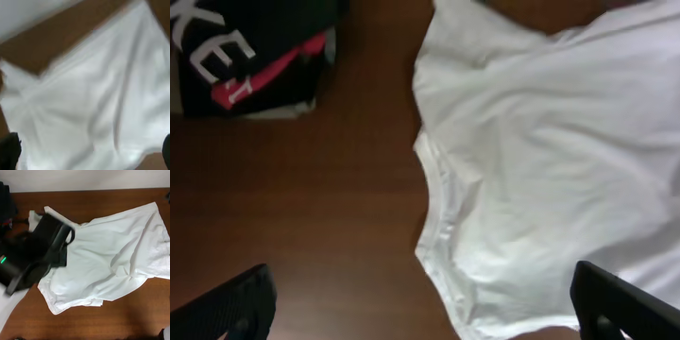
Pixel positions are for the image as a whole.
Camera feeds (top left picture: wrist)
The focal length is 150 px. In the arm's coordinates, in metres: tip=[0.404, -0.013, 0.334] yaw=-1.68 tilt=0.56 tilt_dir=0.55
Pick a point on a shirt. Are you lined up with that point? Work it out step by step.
Shirt: pixel (97, 104)
Where the gripper would land: (138, 98)
Gap right in the image ≈ -0.116 m
Gap up in the image ≈ -0.021 m
Image right, in the arm's axes = (cos(yaw), sin(yaw)) = (cos(-1.68), sin(-1.68)) = (-0.109, -0.994)
Image up, in the arm's axes = (-sin(yaw), cos(yaw)) = (0.994, -0.109)
Move = gap right × image right + gap up × image up = -0.116 × (-0.109, -0.994) + (-0.021) × (0.994, -0.109) = (-0.008, 0.118) m
New position = tip + move = (0.404, -0.013) + (-0.008, 0.118) = (0.396, 0.105) m
Distance to move = √((-0.008)² + 0.118²) = 0.118 m
Lined up (within 0.02 m)? 0.118 ≥ 0.02, so no
